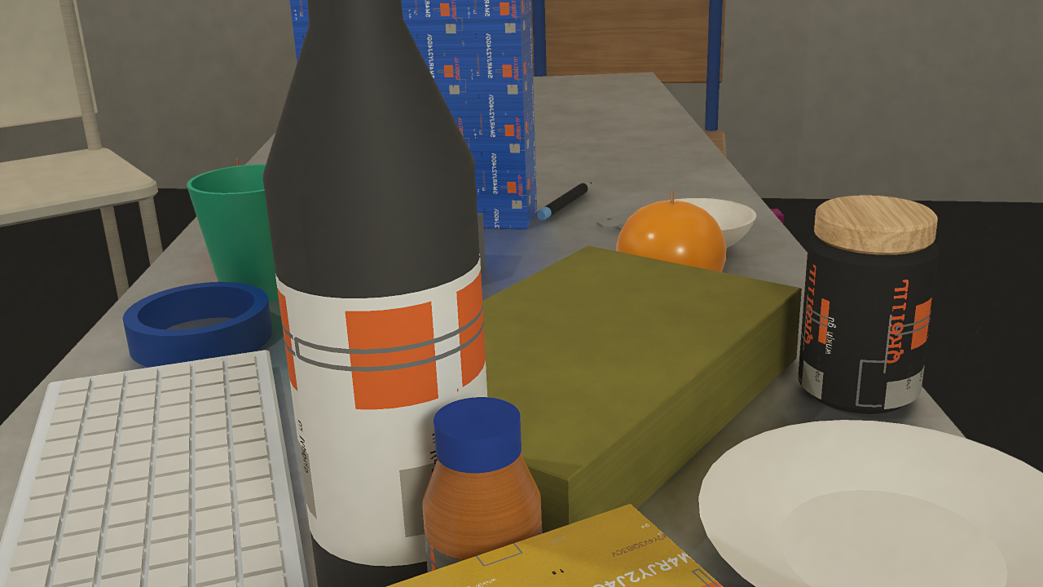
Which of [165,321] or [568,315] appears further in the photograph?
[165,321]

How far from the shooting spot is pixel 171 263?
831 mm

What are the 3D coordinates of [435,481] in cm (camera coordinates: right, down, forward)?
(-3.0, 6.5, 34.7)

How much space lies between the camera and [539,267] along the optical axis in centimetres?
79.2

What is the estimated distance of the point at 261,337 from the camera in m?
0.668

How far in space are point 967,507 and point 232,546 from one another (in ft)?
1.090

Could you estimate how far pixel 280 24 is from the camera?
3.362m

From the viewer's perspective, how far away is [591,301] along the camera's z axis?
0.597 meters

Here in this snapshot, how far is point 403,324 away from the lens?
345 millimetres

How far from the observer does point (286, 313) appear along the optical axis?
1.181 ft

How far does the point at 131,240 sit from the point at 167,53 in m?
0.764

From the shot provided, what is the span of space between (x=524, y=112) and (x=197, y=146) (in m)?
2.998

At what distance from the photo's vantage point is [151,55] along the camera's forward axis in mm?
3483

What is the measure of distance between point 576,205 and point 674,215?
0.890ft

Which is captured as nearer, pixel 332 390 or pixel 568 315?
pixel 332 390

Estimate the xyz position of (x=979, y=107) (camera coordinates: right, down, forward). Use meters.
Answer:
(1.410, -0.573, 3.075)

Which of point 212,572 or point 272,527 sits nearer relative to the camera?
point 212,572
